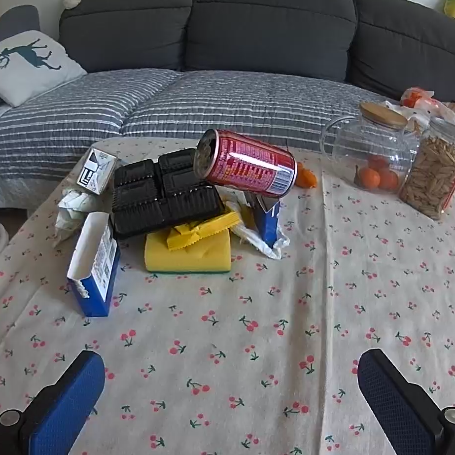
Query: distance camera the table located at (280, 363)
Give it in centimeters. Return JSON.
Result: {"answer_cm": 24.3}
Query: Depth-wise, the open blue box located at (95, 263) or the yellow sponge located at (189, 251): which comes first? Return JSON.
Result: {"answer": "open blue box"}
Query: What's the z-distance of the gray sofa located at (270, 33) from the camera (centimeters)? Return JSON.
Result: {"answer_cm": 77.8}
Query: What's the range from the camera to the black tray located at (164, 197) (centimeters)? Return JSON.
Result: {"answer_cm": 27.7}
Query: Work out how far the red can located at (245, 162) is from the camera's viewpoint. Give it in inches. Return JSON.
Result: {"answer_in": 9.8}
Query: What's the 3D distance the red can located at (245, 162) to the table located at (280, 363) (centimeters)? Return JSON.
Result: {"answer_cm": 17.1}
